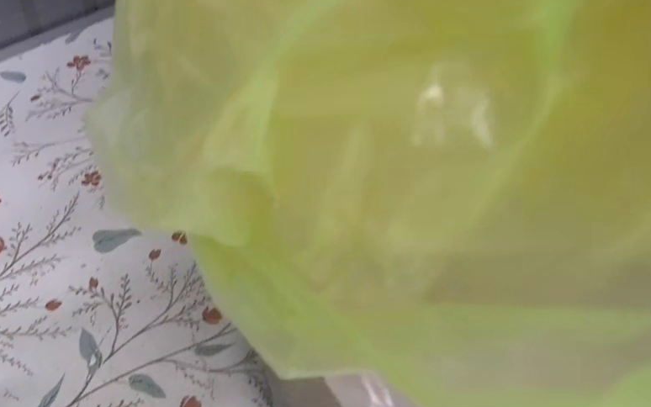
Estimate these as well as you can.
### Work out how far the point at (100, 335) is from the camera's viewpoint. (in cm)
About 30.1 centimetres.

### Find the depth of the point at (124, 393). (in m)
About 0.283 metres.

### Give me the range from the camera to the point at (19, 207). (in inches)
About 13.8 inches.

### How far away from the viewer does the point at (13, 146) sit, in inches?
About 15.1 inches.

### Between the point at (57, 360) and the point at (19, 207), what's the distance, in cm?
About 11.8 centimetres.

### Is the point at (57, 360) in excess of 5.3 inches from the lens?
Yes.

